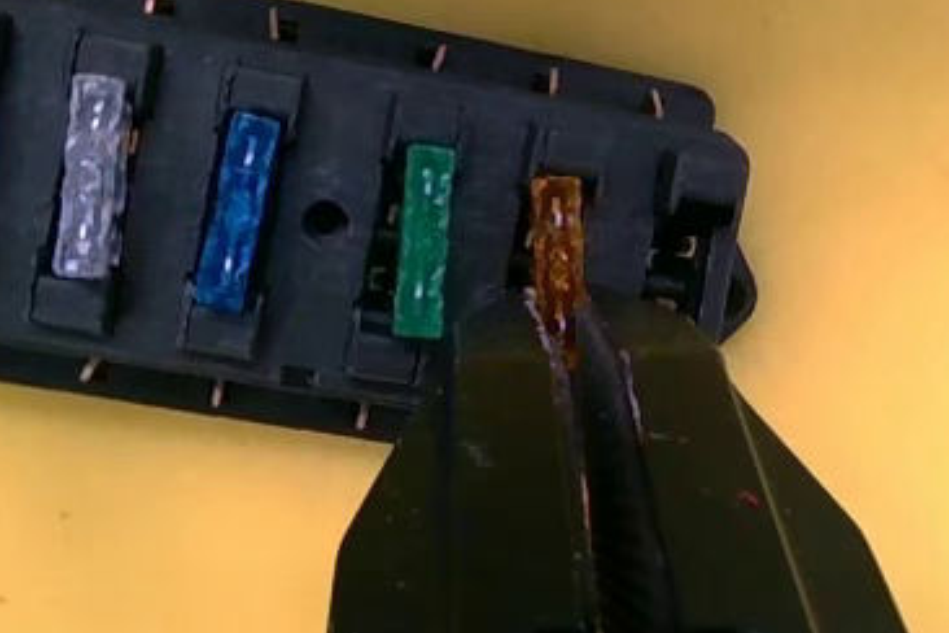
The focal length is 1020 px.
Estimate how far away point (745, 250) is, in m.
0.132
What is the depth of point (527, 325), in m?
0.096
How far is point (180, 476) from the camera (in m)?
0.127
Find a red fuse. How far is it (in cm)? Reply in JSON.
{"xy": [556, 198], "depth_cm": 10.6}
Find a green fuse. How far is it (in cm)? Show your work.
Pixel: (429, 172)
Edge pixels: (416, 338), (431, 147)
Apparent span = √((431 − 416)² + (338 − 147)²) = 192 px
Real span ≈ 2.0 cm
Distance from the camera = focal length × real span ÷ apparent span = 1020 × 2.0 ÷ 192 = 10.6 cm
